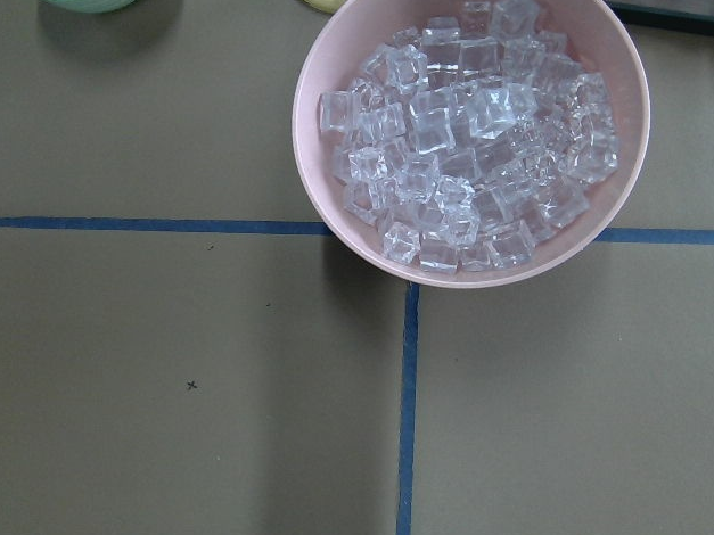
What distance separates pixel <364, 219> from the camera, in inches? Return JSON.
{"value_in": 13.9}
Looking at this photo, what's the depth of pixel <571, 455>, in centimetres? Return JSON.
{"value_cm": 36.7}
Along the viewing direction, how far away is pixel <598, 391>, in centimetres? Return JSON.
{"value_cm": 37.0}
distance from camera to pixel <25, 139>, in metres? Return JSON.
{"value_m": 0.453}
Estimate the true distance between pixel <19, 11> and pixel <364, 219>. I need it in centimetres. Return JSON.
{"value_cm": 38.1}
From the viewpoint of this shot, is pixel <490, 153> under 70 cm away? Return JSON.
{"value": true}
